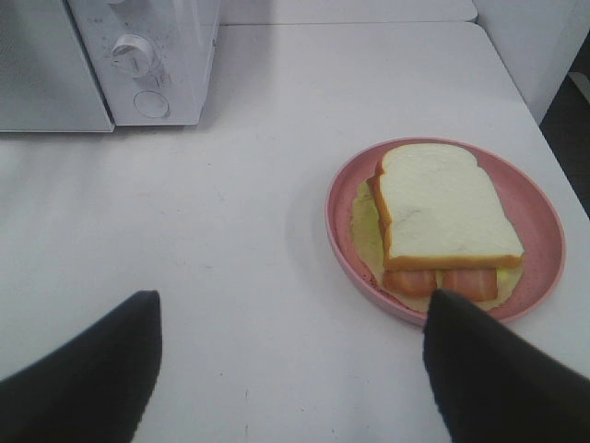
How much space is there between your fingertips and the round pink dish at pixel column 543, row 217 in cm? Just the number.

38

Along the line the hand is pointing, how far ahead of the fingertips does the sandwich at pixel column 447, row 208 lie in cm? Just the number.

26

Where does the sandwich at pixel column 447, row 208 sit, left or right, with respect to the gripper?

right

